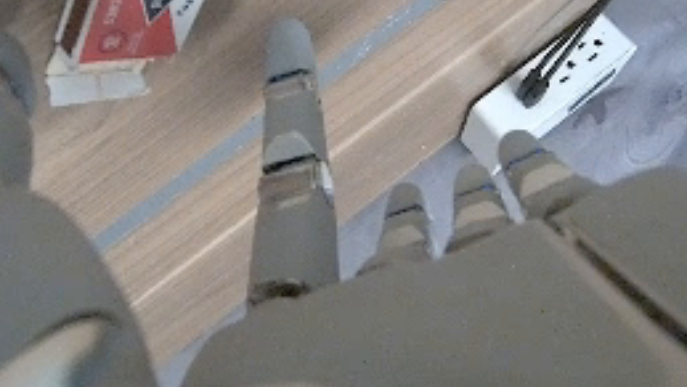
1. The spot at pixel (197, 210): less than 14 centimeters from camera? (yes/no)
no
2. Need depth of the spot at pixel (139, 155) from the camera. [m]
0.235 meters
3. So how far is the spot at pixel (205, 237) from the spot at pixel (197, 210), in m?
0.040 meters
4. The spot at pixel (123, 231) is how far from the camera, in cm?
27.8 centimeters
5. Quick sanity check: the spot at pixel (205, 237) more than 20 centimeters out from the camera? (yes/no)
yes
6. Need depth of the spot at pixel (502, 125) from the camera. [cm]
50.0 centimeters
